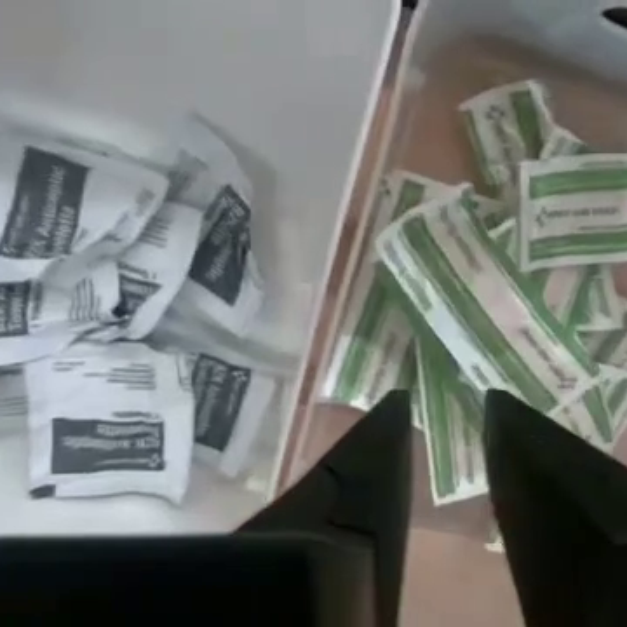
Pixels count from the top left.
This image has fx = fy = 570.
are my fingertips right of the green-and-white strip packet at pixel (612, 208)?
No
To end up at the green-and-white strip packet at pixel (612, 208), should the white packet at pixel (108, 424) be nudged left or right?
right
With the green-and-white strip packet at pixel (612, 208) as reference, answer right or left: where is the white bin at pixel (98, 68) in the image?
left
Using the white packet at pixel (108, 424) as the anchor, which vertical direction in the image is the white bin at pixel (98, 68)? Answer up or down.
up
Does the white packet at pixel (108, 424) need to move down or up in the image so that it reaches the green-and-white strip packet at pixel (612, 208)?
up
